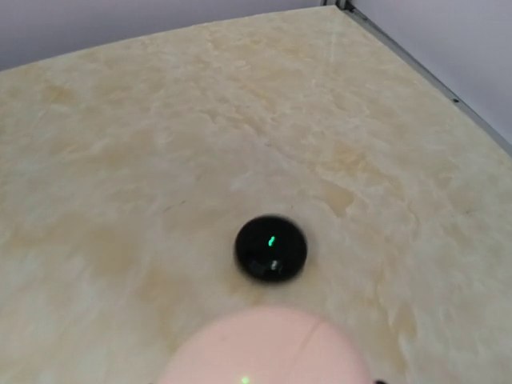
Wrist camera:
In reality, the black puck is 4.7 cm wide.
